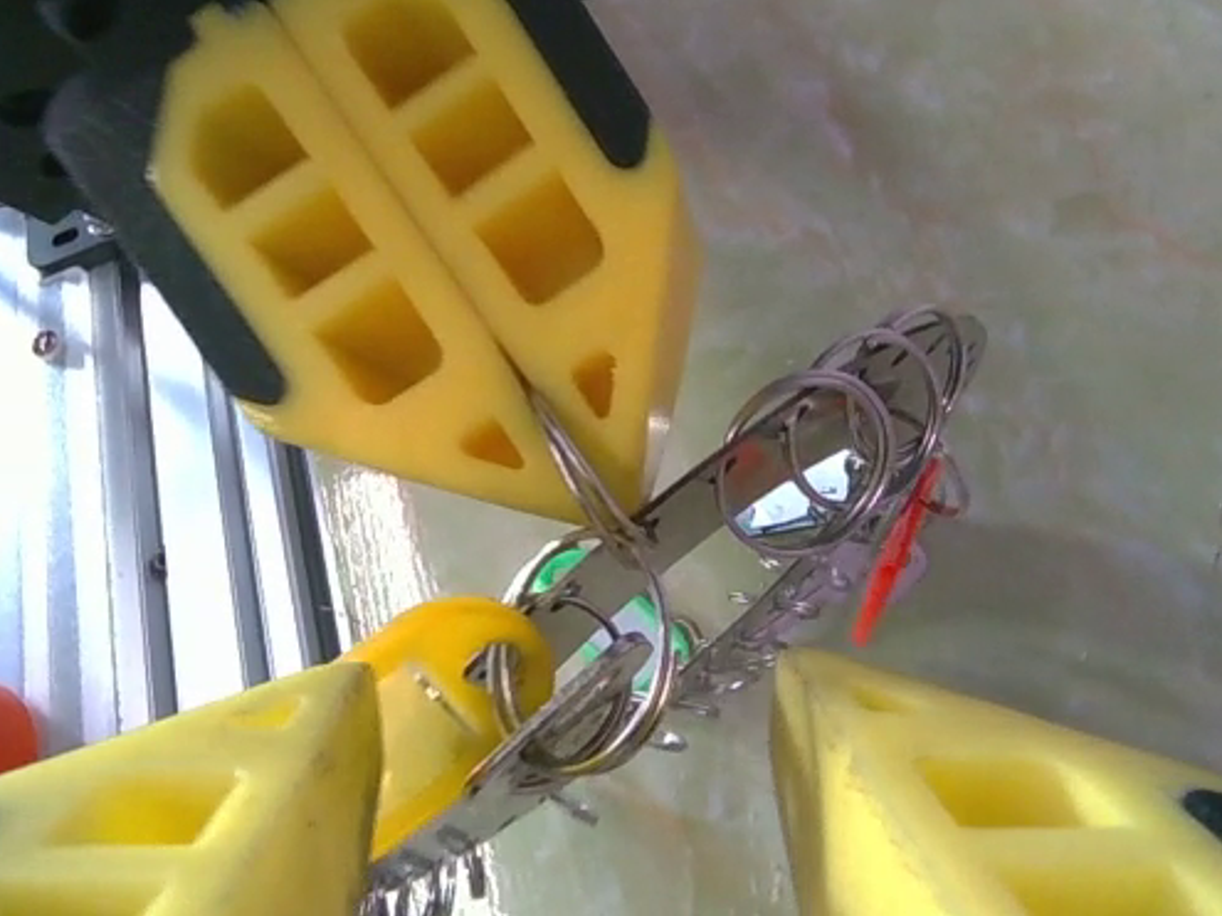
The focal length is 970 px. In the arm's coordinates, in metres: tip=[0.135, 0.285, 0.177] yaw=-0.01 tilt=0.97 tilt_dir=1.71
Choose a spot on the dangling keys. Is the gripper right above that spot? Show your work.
Dangling keys: pixel (724, 475)
Going straight down, the gripper lands at: (594, 717)
Offset right in the picture ≈ 0.016 m
Offset up in the picture ≈ 0.026 m
Picture right, in the arm's axes = (cos(yaw), sin(yaw)) = (cos(-0.01), sin(-0.01)) = (1.000, -0.010)
Picture up, in the arm's axes = (-sin(yaw), cos(yaw)) = (0.010, 1.000)
Move = offset right × picture right + offset up × picture up = 0.016 × (1.000, -0.010) + 0.026 × (0.010, 1.000) = (0.016, 0.026) m
Target = tip + move = (0.135, 0.285) + (0.016, 0.026) = (0.151, 0.311) m
Distance to move = √(0.016² + 0.026²) = 0.031 m
Lined up (within 0.02 m)? 0.031 ≥ 0.02, so no
